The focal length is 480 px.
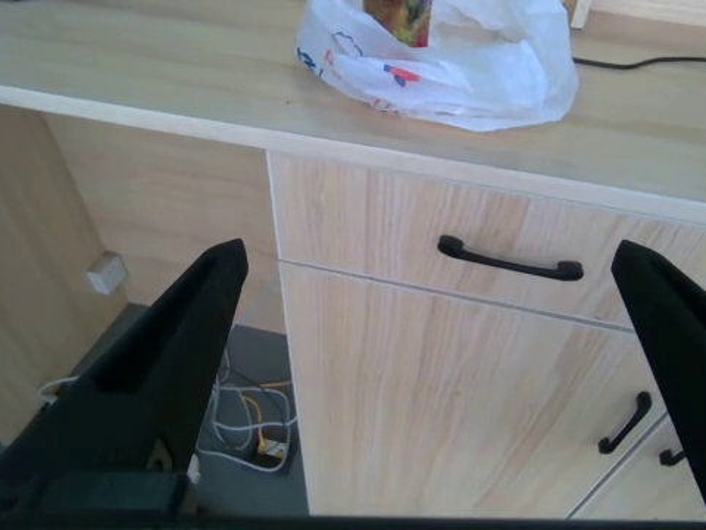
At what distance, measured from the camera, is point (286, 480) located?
3.682 ft

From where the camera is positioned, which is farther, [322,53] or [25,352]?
[25,352]

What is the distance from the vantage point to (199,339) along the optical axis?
10.2cm

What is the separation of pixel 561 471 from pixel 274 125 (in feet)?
1.924

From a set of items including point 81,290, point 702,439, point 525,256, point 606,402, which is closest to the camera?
point 702,439

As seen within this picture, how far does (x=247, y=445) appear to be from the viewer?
1.180 meters

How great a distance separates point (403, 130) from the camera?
0.412 metres

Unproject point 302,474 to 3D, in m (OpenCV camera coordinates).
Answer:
(-0.113, 0.483, 1.125)

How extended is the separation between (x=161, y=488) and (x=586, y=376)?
0.527m

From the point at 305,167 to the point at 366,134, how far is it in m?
0.060

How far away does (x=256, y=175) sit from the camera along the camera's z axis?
103.3 centimetres

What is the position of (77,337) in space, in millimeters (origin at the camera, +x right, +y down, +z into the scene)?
(-702, 188, 1311)

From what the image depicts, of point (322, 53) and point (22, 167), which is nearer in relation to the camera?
point (322, 53)

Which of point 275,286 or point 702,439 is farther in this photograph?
point 275,286

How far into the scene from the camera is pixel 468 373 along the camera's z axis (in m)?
0.554

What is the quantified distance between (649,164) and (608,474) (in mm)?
452

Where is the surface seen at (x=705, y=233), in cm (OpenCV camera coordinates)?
(28.0, -2.5, 35.9)

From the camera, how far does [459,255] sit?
0.421 metres

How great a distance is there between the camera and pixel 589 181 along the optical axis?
0.360m

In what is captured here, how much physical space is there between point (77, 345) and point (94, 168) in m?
0.477

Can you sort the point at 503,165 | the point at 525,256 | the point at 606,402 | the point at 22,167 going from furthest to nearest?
1. the point at 22,167
2. the point at 606,402
3. the point at 525,256
4. the point at 503,165

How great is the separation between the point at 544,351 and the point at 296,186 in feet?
0.998

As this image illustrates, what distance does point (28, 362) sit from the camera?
119.7 centimetres
